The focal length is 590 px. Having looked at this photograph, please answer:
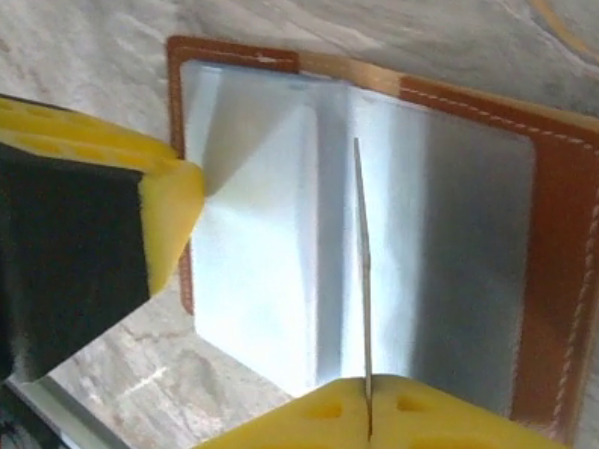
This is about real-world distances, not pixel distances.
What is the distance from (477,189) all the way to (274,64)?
2.84 inches

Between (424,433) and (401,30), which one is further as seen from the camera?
(401,30)

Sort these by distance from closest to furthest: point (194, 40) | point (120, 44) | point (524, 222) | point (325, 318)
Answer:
point (524, 222) → point (325, 318) → point (194, 40) → point (120, 44)

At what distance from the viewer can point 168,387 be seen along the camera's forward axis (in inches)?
10.78

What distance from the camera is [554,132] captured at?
0.117 m

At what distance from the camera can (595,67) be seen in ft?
0.366

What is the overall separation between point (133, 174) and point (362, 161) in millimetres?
57

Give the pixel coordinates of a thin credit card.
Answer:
[365, 259]

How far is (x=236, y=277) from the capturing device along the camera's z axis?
0.188m

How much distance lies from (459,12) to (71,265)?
10.9 centimetres

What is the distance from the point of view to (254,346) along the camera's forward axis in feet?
0.625

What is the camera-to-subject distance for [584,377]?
0.130 m

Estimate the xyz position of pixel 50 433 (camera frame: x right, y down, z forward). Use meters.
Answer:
(-0.153, 0.129, 0.392)

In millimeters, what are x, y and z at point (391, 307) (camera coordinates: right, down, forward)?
(24, 21, 152)

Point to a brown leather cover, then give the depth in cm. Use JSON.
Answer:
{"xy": [566, 259], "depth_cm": 12.2}

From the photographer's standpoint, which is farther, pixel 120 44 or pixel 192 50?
pixel 120 44

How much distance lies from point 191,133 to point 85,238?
0.180 feet

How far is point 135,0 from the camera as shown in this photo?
21.0 centimetres

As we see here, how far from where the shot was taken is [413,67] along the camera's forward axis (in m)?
0.141
